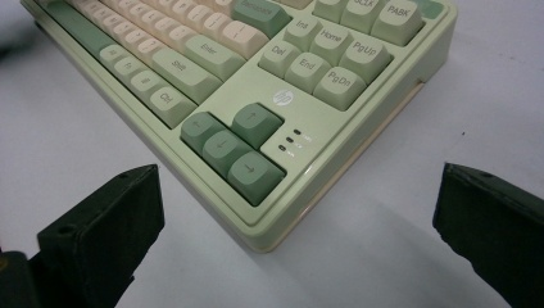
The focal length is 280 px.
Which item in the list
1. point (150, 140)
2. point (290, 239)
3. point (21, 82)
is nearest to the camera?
point (290, 239)

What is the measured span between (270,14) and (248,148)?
8.4 centimetres

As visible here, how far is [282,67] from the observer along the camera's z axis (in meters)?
0.140

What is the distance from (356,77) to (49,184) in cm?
18.7

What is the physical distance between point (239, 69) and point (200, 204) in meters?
0.074

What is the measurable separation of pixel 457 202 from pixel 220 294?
0.095 metres

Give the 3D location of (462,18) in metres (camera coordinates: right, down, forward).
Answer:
(0.121, -0.086, 0.176)

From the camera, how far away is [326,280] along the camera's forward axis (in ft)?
0.368

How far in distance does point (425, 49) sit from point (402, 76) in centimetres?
1.9

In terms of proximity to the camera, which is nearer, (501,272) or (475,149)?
(501,272)

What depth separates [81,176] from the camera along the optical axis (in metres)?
0.167

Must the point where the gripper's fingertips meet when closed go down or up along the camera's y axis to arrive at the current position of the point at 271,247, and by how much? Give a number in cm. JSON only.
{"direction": "down", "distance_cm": 3.3}

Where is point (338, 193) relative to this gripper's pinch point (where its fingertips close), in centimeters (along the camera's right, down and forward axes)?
(2.2, 1.2, 1.9)

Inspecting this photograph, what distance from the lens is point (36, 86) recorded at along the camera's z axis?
0.756 feet

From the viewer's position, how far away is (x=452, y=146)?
132 millimetres

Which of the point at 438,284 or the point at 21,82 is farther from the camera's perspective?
the point at 21,82

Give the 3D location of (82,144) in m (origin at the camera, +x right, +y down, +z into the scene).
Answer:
(-0.124, -0.006, 0.182)

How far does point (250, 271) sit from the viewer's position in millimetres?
120

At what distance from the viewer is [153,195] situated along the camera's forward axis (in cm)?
8.5

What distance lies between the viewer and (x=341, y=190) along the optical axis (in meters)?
0.131

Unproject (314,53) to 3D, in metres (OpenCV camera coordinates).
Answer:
(0.022, -0.050, 0.139)

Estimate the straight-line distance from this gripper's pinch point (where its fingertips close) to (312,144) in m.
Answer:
0.015

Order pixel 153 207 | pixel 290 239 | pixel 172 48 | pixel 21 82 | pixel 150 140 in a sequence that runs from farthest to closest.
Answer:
pixel 21 82, pixel 172 48, pixel 150 140, pixel 290 239, pixel 153 207

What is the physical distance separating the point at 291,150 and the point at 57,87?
21.6 centimetres

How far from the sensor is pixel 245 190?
0.112 m

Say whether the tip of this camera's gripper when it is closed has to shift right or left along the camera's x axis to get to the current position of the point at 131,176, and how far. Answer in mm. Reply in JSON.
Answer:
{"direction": "left", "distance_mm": 49}
